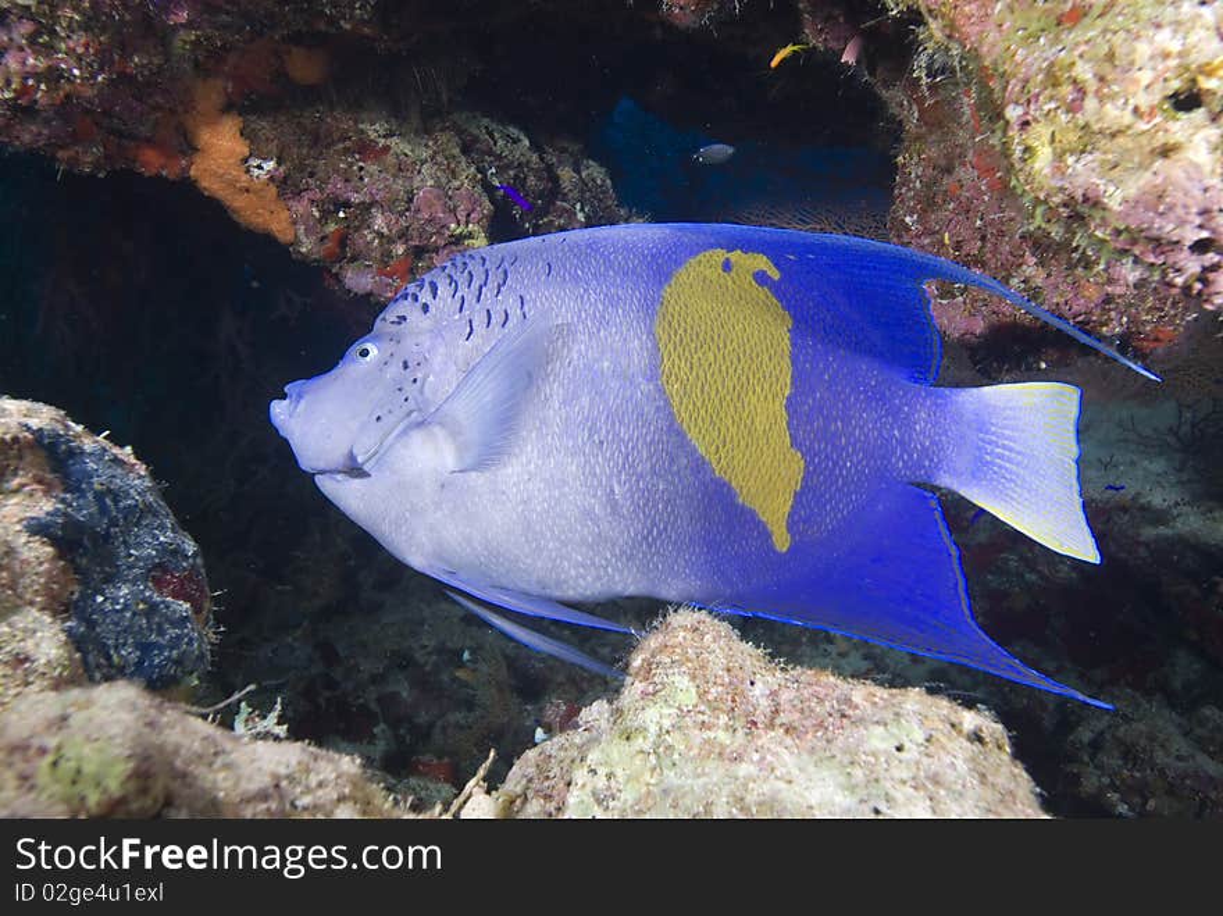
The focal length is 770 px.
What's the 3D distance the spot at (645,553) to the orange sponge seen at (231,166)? 0.269 meters
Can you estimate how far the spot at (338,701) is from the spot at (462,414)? 0.282 meters
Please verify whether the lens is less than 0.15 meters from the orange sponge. no
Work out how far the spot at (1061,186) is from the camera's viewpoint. 0.186 meters
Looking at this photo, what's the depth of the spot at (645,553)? 0.218 meters
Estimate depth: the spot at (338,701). 0.429 meters
